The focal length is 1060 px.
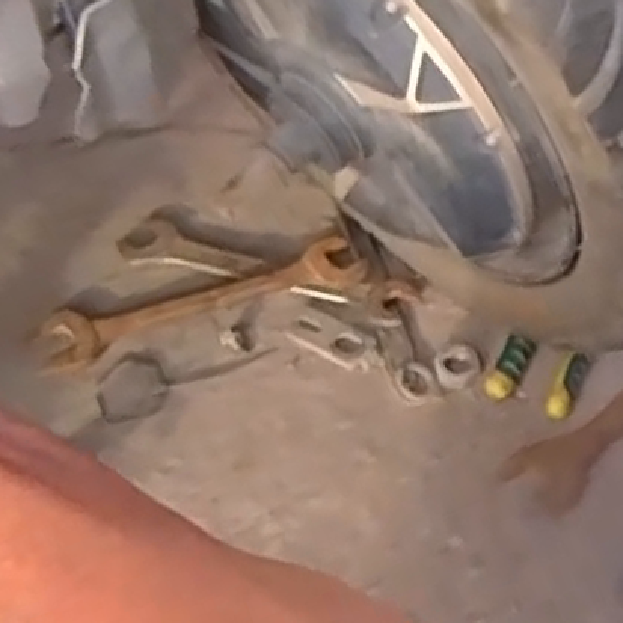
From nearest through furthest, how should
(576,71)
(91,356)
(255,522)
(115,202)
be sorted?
1. (576,71)
2. (255,522)
3. (91,356)
4. (115,202)

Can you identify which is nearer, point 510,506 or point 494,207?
point 494,207

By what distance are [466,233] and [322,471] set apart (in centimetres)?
16.1

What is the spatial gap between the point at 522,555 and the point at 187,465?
0.187 m

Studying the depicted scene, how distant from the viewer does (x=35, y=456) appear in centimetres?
29.5

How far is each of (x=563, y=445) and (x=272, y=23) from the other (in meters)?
0.275

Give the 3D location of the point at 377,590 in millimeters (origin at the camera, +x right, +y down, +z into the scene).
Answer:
(34, 143, 540)

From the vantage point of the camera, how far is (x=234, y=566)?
0.265 metres

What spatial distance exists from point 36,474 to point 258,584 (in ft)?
0.230

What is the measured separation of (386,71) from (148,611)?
255 millimetres

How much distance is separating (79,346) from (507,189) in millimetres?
291

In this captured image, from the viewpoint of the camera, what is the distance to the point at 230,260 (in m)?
0.671

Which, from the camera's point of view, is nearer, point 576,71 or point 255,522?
point 576,71

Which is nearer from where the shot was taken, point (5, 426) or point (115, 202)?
point (5, 426)

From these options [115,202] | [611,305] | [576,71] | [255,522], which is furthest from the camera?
[115,202]

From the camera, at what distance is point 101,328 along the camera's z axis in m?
0.639

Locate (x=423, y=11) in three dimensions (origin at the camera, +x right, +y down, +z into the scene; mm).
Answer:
(44, -116, 414)

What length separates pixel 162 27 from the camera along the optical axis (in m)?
0.485

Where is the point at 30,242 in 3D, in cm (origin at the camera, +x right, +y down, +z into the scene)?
(-18.3, -4.5, 71.0)

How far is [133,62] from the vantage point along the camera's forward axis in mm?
459

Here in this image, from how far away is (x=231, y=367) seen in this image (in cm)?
63.1

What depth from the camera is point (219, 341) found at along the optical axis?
2.093ft

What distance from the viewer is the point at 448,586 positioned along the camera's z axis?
53.9 cm
